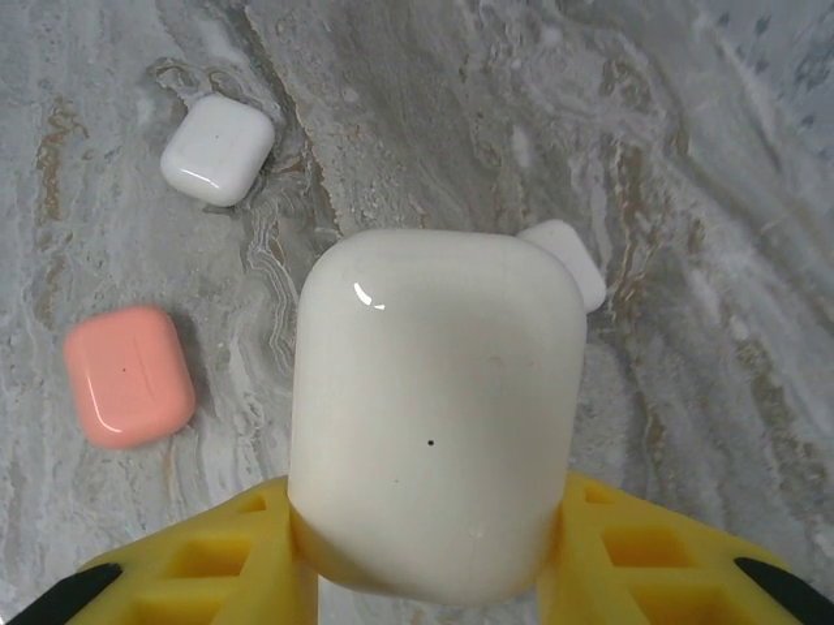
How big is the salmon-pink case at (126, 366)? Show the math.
True size ≈ 5.9 cm
Edges: (111, 311), (147, 442)
Size in pixels = sqrt((147 - 111)^2 + (442 - 311)^2) = 136 px
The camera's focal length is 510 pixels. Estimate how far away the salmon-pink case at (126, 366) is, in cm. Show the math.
Distance from the camera = focal length * true size / size in pixels = 510 * 5.9 / 136 = 22.1 cm
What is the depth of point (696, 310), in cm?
32.9
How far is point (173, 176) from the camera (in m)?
0.251
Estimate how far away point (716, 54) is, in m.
0.424
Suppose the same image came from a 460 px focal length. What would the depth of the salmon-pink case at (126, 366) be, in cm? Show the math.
Distance from the camera = focal length * true size / size in pixels = 460 * 5.9 / 136 = 20.0 cm
